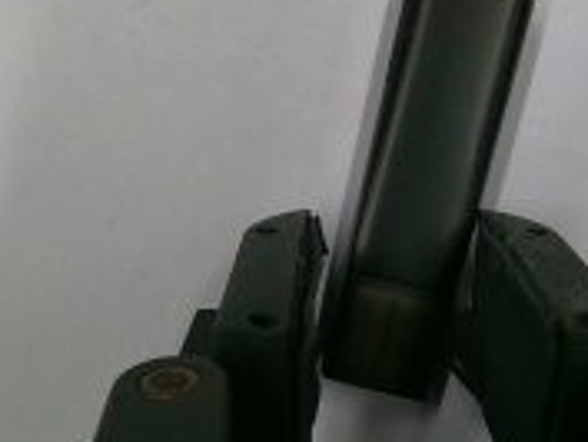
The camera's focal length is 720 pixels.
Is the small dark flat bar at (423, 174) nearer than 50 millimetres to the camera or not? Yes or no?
No
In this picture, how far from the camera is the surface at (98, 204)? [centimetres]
Roughly 11.4 centimetres.
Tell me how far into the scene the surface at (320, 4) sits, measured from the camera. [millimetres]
Maybe 113 millimetres.
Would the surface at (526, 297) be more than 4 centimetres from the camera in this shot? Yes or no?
Yes
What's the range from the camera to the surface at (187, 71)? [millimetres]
I'd estimate 114 millimetres.
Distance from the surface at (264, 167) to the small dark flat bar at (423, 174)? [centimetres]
About 2.8 centimetres apart.
